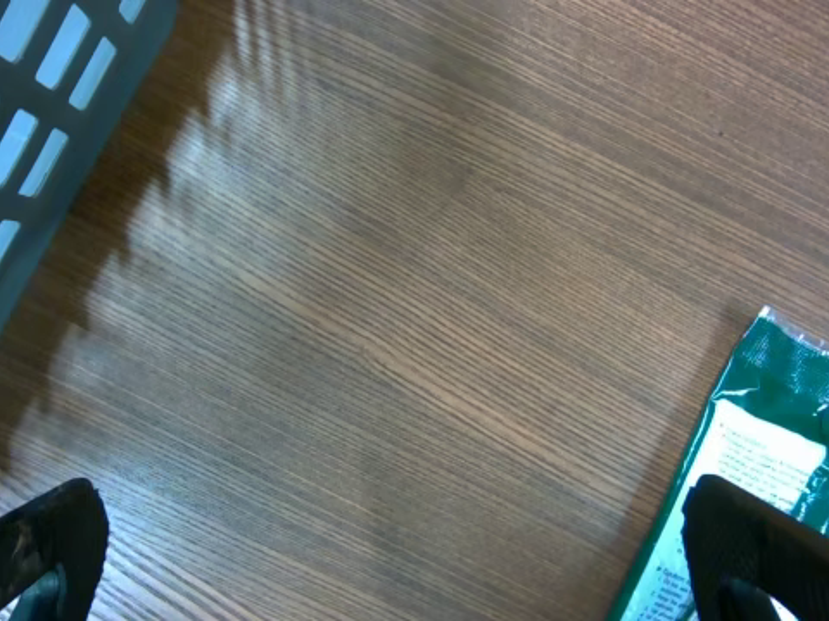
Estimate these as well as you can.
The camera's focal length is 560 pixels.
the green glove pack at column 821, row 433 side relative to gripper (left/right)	right
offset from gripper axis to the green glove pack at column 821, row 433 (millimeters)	190 right, 86 down
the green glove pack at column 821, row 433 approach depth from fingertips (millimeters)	129
